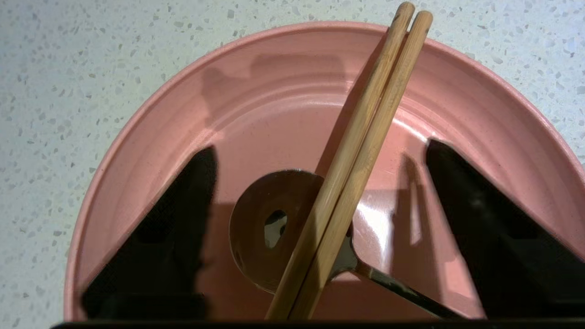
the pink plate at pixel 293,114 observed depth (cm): 13.7
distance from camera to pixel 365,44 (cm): 12.7
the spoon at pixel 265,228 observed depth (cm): 11.4
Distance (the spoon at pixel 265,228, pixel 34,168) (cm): 12.9
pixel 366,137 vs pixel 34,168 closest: pixel 366,137
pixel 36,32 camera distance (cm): 17.0
